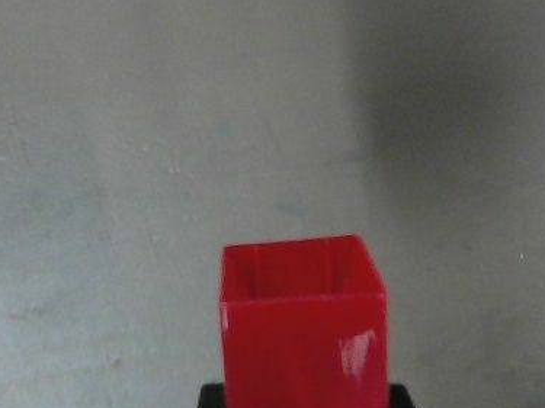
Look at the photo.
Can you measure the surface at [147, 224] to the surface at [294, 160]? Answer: about 6 centimeters
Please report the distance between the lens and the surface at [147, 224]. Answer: about 24 centimeters
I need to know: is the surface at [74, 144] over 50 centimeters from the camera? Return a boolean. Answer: false
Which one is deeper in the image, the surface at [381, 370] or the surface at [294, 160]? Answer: the surface at [294, 160]
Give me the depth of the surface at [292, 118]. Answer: about 23 centimeters
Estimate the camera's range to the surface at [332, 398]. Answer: about 13 centimeters
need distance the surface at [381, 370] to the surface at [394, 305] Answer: about 12 centimeters
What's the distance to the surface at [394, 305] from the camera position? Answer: about 25 centimeters
